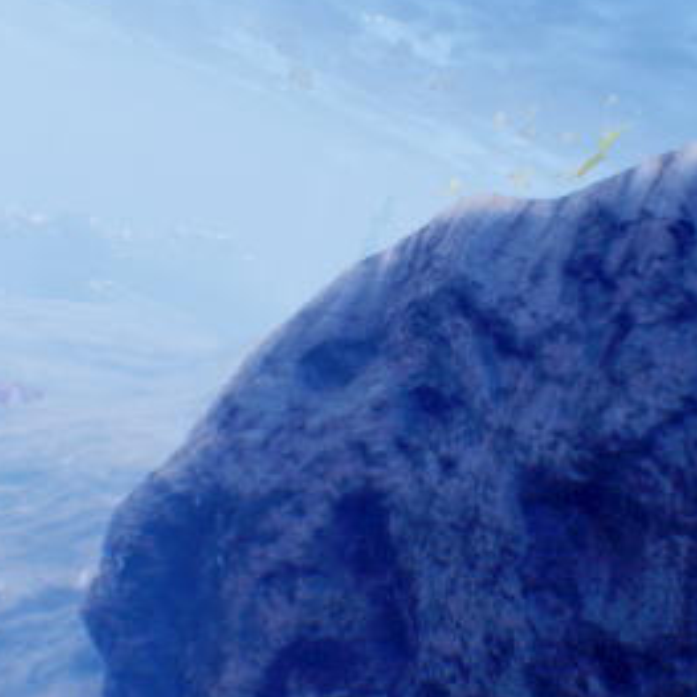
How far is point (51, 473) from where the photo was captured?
13.8m

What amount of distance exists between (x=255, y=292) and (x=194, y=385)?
90.3ft

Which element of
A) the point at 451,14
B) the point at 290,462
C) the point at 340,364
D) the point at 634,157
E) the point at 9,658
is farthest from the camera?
the point at 634,157

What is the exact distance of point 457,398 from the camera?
515cm

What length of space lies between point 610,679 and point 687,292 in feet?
6.21

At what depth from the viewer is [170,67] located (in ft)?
163

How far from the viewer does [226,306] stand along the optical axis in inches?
1800

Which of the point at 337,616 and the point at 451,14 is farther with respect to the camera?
the point at 451,14

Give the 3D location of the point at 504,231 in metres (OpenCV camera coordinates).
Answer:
(1.02, -0.76, 5.32)

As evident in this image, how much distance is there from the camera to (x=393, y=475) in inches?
208

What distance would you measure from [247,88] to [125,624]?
43080mm

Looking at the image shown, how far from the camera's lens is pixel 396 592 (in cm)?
503

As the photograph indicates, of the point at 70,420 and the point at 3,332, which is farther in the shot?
the point at 3,332

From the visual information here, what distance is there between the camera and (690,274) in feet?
14.0

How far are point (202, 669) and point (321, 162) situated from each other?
70245mm

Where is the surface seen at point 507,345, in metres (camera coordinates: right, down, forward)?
(0.95, -0.03, 4.92)

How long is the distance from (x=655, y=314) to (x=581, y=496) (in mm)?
1017

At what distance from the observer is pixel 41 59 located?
71.7 metres

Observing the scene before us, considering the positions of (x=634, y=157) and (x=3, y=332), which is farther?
(x=634, y=157)

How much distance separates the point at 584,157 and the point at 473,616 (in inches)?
1231

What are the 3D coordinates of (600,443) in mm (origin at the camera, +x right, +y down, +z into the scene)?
(1276, 463, 4182)

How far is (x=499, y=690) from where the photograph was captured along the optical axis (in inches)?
168

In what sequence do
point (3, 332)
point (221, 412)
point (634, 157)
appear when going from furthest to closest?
point (634, 157), point (3, 332), point (221, 412)
